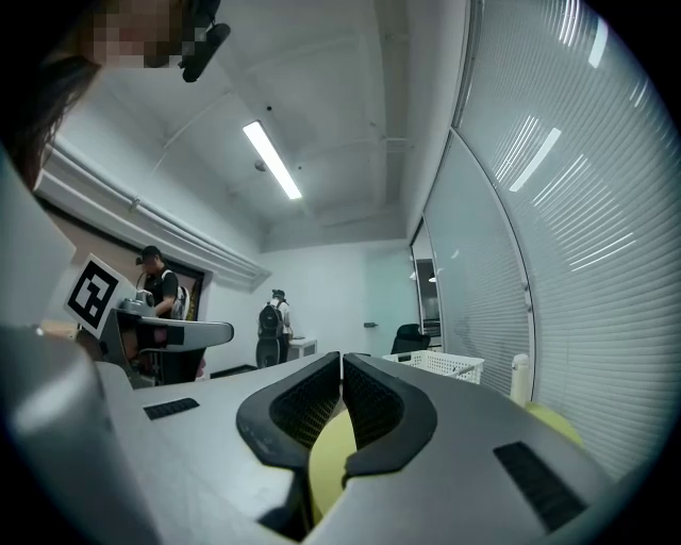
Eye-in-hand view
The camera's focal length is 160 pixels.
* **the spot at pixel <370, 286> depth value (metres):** 2.69
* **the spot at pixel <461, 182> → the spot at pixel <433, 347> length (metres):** 2.47
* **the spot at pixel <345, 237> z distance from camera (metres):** 3.07
